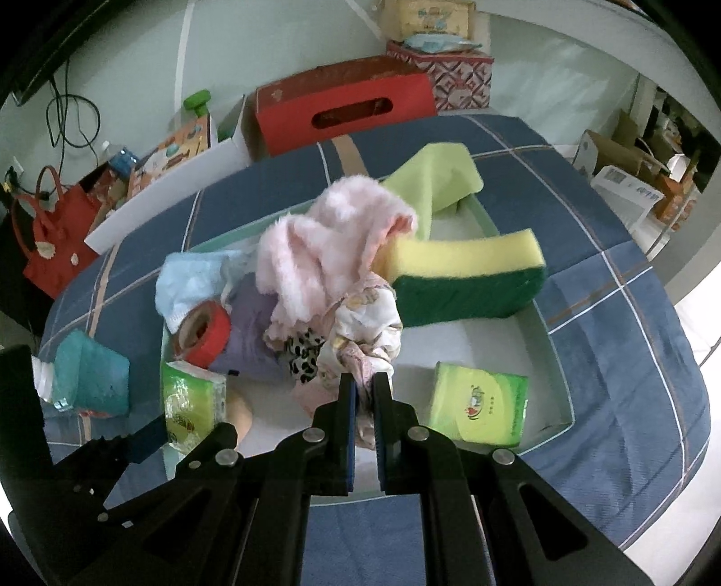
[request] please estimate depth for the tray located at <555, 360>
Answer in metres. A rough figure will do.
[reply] roughly 0.15 m
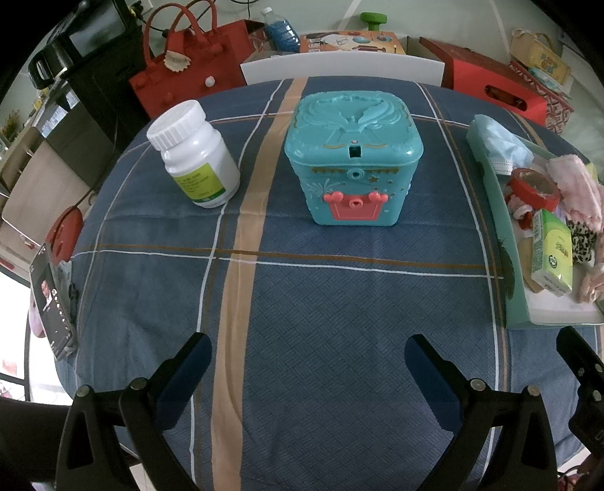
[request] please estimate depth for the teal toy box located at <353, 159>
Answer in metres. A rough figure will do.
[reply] roughly 0.11 m
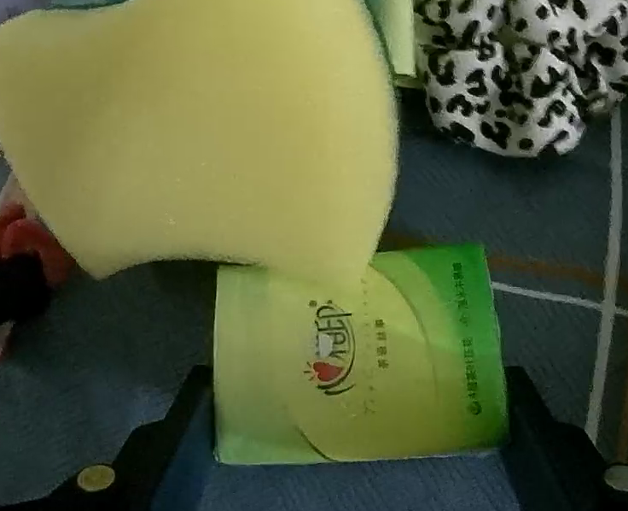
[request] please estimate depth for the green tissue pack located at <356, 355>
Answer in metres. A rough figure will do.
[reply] roughly 0.11 m
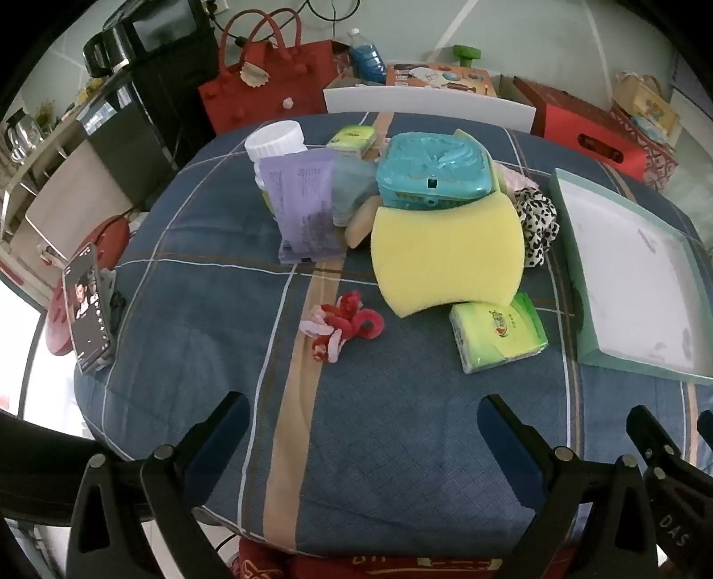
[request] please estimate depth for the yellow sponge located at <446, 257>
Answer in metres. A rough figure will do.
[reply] roughly 0.16 m
